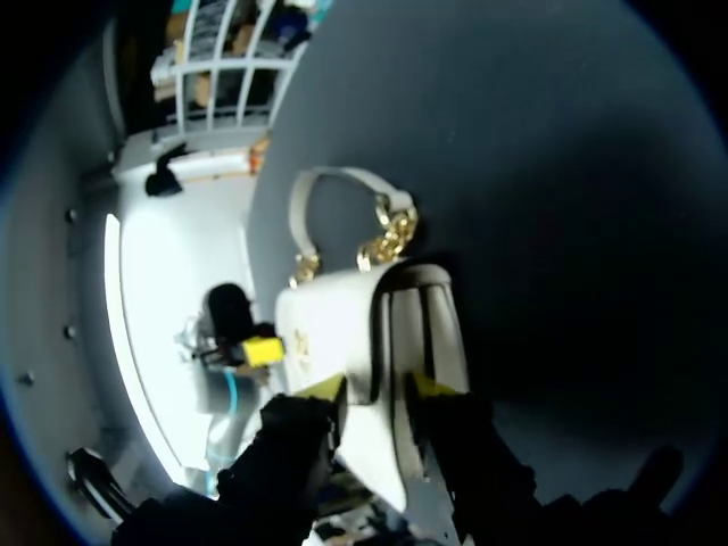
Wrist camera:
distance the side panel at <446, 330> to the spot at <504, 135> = 9.2 centimetres
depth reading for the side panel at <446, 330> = 11.3 centimetres
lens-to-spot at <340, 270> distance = 21.1 centimetres
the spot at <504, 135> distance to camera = 7.4 centimetres
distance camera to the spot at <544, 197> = 6.9 centimetres
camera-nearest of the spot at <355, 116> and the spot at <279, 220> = the spot at <355, 116>
